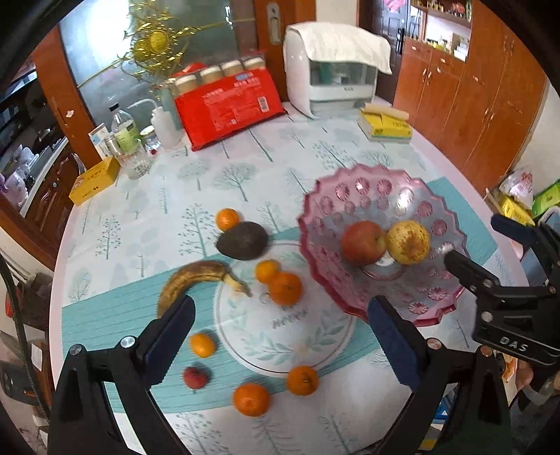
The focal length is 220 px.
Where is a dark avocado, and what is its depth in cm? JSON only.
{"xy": [243, 240], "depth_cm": 29.5}
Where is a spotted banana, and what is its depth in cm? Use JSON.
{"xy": [189, 279], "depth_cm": 28.9}
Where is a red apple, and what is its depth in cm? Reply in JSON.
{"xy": [364, 242], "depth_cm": 27.0}
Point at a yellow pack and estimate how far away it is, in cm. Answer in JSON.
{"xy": [387, 125], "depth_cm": 45.0}
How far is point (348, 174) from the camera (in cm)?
33.5
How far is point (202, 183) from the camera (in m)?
0.432
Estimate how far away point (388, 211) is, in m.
0.344
